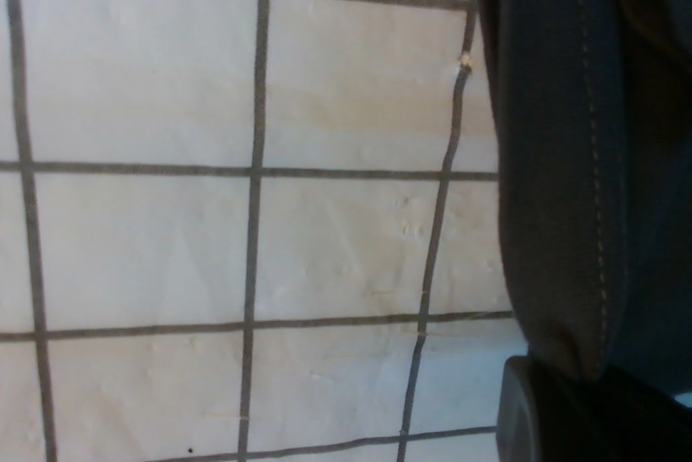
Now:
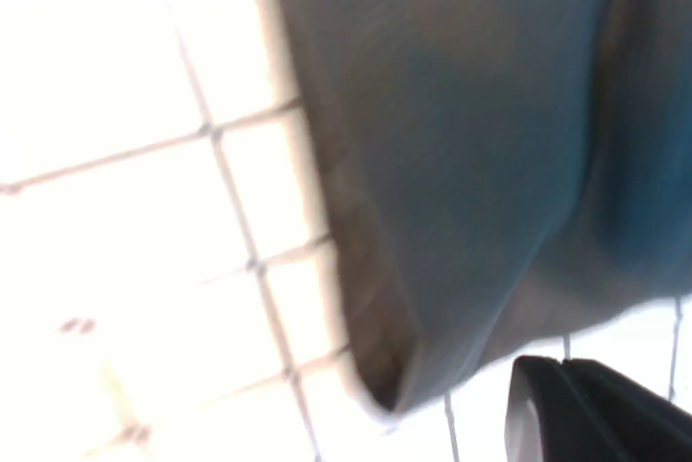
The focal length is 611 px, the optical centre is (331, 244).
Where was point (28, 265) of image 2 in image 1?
out of view
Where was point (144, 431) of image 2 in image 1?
out of view
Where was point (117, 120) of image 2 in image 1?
out of view
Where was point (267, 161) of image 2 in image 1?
out of view
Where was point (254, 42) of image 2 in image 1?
out of view
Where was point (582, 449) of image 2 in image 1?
on the gripper
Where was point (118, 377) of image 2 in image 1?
out of view
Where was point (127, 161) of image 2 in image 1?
out of view
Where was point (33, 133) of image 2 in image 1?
out of view
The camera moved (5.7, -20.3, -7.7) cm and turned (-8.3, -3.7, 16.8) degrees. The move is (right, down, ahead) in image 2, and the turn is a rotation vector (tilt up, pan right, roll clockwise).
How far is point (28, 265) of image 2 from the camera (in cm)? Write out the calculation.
Match in image 1: out of view, so can't triangulate
Estimated depth ≈ 14.5 cm
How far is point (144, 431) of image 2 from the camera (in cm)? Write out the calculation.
Match in image 1: out of view, so can't triangulate
Estimated depth ≈ 17.6 cm
